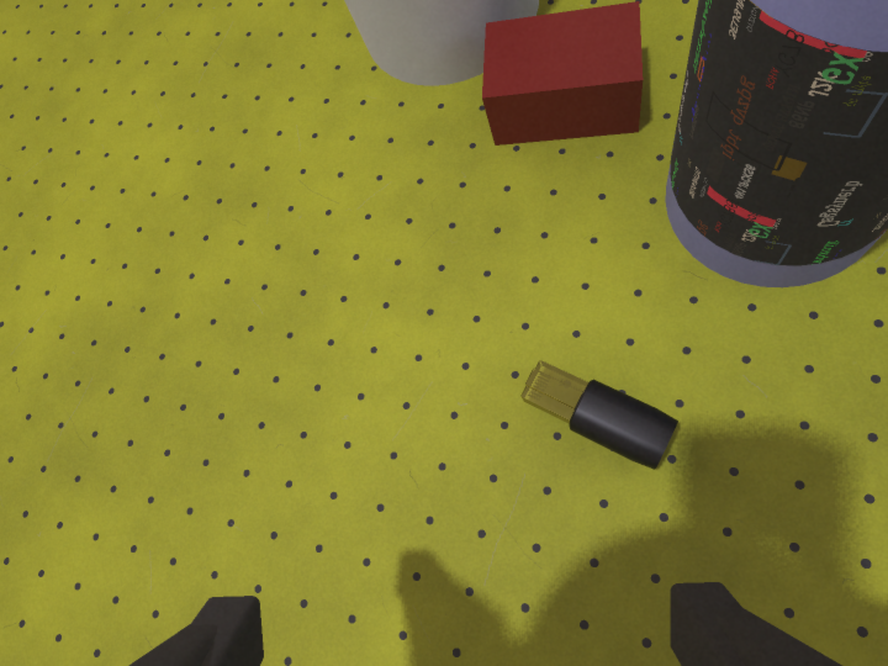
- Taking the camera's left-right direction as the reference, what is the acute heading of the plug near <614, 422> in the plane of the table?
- 30 degrees.
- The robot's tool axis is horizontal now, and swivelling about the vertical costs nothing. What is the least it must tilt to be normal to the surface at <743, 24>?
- 0 degrees.
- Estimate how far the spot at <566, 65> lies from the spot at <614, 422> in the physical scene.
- 10.5 centimetres.
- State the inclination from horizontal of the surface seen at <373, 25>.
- 89 degrees.
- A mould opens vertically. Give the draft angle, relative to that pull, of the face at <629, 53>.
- 90 degrees.
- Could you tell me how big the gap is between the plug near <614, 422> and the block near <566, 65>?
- 7.8 centimetres.
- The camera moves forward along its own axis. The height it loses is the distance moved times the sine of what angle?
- 67 degrees.
